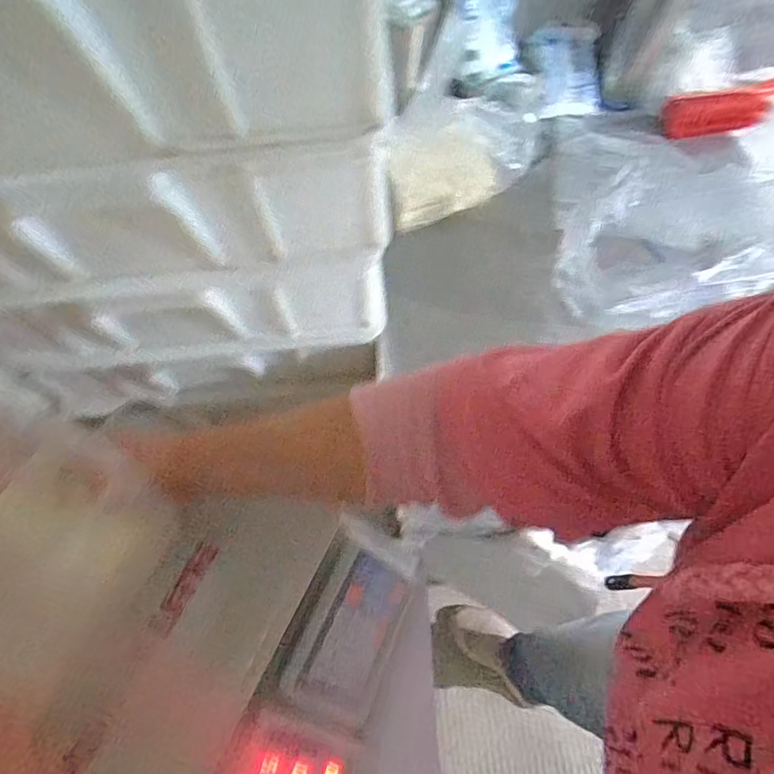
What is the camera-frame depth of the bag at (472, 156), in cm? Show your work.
Opposite edges: (388, 152), (536, 152)
Physical span parallel to the image plane ~ 20.7 cm
Apparent span = 536 - 388 = 148 px
Focal length ~ 480 px
Depth = focal length * physical span / apparent span = 480 * 20.7 / 148 = 67.1 cm
